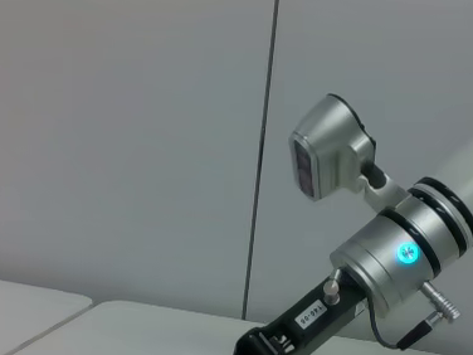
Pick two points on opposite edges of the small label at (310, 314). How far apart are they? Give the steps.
True span ≈ 2.0 cm
Endpoints: (300, 324), (323, 304)
Span in pixels = √((323 - 300)² + (324 - 304)²) = 30 px
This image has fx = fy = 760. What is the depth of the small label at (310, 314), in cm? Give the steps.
Distance from the camera = focal length · true span / span in pixels = 760 · 2.0 / 30 = 50.7 cm
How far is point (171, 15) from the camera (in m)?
0.80
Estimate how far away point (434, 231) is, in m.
0.50
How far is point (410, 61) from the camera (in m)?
0.76
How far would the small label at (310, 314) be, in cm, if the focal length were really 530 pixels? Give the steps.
Distance from the camera = focal length · true span / span in pixels = 530 · 2.0 / 30 = 35.3 cm
